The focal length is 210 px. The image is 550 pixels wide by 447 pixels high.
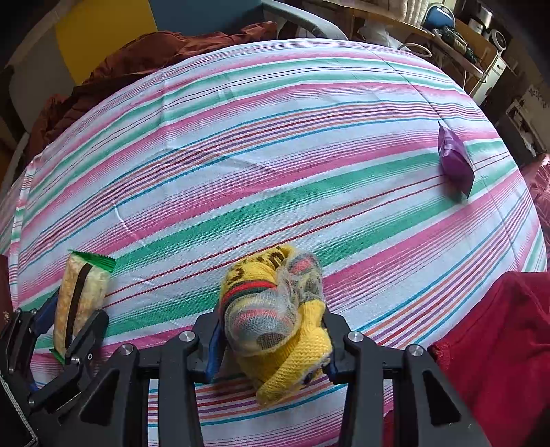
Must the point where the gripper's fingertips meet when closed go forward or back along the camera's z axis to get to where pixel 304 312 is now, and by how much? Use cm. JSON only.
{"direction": "back", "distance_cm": 4.4}

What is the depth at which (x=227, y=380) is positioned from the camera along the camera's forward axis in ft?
0.35

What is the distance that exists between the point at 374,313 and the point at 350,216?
0.217ft

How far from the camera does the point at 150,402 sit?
0.10 metres

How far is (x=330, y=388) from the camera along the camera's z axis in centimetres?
10.3

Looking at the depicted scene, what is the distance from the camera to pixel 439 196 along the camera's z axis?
0.14 m

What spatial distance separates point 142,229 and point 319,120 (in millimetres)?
172

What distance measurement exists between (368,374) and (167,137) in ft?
0.72

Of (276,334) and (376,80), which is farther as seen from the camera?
(376,80)

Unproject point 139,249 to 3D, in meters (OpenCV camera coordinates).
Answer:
(-0.096, 0.007, 0.134)

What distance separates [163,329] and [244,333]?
79 millimetres

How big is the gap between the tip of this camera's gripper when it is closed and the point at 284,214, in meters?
0.06

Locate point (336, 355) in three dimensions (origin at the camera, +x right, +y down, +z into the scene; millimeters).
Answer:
(25, 44, 70)

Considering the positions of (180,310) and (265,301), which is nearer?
(265,301)

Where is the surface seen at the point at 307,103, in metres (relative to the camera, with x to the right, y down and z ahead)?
(0.036, -0.129, 0.168)

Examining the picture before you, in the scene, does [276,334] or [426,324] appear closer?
[276,334]

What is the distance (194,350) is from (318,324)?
0.05m

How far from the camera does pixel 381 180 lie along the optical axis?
143 millimetres

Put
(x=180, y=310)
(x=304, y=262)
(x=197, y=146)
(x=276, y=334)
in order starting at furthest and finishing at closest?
(x=197, y=146) → (x=180, y=310) → (x=304, y=262) → (x=276, y=334)

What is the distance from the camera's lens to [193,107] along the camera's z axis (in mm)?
173

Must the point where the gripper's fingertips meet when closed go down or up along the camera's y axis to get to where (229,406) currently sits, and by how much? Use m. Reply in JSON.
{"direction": "down", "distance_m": 0.068}

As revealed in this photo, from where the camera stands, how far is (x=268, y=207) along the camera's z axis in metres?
0.14

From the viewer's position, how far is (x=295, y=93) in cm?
17.3

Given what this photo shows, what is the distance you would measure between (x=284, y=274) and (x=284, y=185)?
7.5 centimetres

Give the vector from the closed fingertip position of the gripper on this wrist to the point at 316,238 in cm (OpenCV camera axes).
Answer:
(2.8, -3.8, 0.3)

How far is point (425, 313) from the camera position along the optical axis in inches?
4.44

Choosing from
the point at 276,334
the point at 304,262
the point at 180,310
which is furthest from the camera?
the point at 180,310
